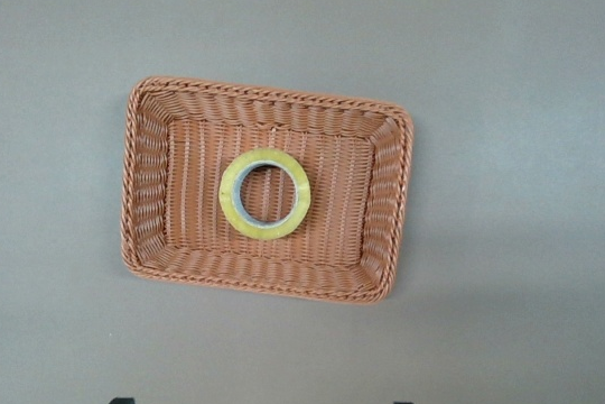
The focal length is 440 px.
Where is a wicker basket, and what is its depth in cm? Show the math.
Pixel: (191, 127)
Edges: (125, 174), (405, 206)
Size in the image = sqrt((405 - 125)^2 + (206 - 174)^2) = 282 px
Real size ≈ 34.6 cm
Depth = focal length * real size / size in the image = 440 * 34.6 / 282 = 54.0 cm
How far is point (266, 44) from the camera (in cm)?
56.0
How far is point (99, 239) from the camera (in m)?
0.603
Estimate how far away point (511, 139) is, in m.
0.569
